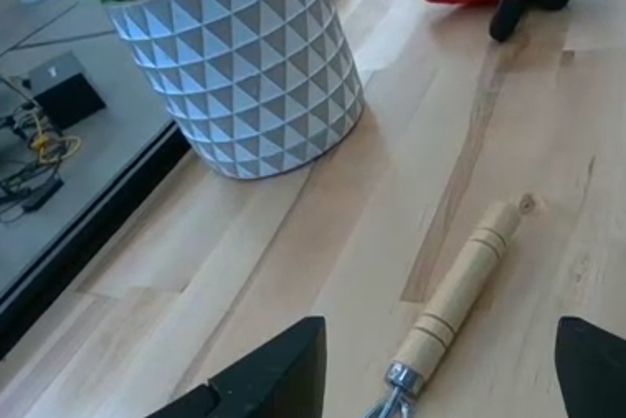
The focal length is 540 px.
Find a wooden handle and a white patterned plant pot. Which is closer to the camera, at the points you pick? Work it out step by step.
Wooden handle: pixel (431, 334), depth ~ 21.6 cm
White patterned plant pot: pixel (237, 40), depth ~ 29.6 cm
Compare the depths: 21.6 < 29.6
Closer: wooden handle
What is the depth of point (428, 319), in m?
0.22
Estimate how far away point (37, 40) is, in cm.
438.6
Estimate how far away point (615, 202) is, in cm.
25.7
